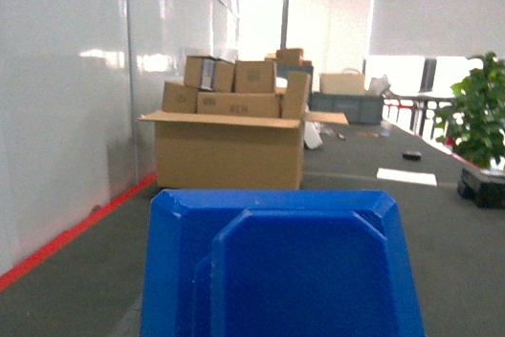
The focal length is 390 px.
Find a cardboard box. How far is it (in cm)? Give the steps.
Position in the image: (254, 76)
Edge pixels: (235, 77), (274, 77)
Size in pixels = 274 - 235 = 39 px
Real size: about 12.1 cm
Depth = focal length * real size / size in pixels = 390 * 12.1 / 39 = 121.0 cm
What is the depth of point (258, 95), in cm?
116.7
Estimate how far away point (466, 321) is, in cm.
64.9
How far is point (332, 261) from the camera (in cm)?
6.6
